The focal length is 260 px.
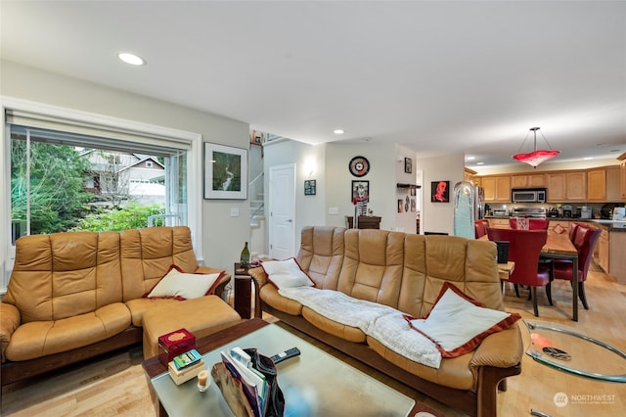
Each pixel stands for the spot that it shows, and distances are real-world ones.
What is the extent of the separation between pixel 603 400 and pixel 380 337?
4.96ft

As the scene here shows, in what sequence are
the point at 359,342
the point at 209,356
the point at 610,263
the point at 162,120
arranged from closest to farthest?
the point at 209,356, the point at 359,342, the point at 162,120, the point at 610,263

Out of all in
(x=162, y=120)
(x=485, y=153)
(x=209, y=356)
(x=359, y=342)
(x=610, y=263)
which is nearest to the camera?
(x=209, y=356)

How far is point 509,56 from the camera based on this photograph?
6.47ft

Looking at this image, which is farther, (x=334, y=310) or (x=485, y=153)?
(x=485, y=153)

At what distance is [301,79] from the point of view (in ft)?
7.84

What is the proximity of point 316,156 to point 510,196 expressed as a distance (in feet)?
20.0

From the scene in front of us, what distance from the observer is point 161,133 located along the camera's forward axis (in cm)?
293

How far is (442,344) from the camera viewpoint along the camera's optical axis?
156 cm

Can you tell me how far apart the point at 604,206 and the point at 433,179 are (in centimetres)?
425

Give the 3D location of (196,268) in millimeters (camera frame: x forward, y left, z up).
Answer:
(2824, 1265, -651)

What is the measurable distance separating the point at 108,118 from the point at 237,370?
273cm

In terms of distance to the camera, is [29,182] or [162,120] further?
[162,120]

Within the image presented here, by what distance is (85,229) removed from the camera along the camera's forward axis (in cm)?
276

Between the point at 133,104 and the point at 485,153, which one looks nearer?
the point at 133,104

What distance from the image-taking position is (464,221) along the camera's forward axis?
303 cm

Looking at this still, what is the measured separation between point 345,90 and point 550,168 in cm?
757

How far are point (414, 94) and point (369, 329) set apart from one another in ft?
7.55

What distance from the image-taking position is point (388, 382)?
1.87m

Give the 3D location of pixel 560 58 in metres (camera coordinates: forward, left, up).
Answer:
(1.99, -1.89, 1.15)

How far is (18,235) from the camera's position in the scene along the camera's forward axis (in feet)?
7.61

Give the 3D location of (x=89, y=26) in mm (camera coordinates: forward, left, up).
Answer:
(1691, 1449, 1176)

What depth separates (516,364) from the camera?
128 cm
